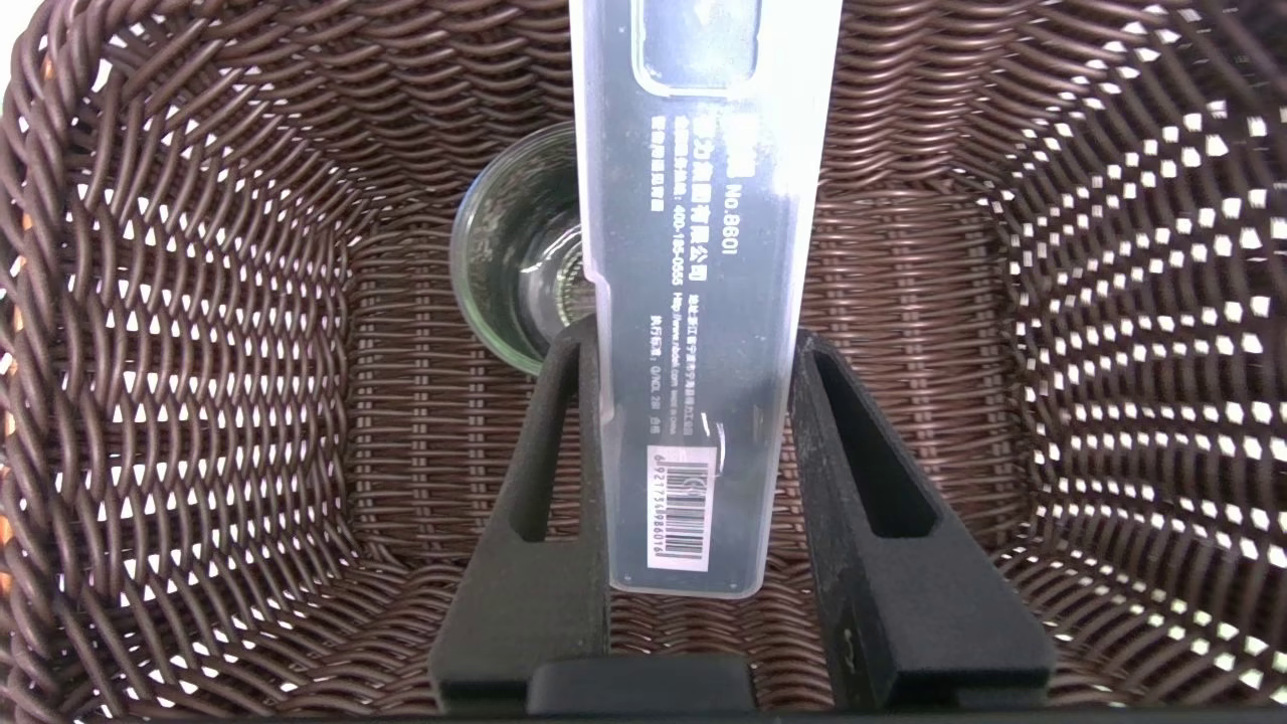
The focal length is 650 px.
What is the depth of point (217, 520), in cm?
18.5
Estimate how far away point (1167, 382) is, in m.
0.16
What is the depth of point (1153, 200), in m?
0.17
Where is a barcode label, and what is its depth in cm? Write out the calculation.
Location: (681, 466)
Edges: (649, 508), (712, 509)
Span in pixels = sqrt((712 - 649)^2 + (509 - 508)^2) = 63 px
Real span ≈ 1.6 cm
Distance from the camera = focal length * real span / span in pixels = 650 * 1.6 / 63 = 16.5 cm
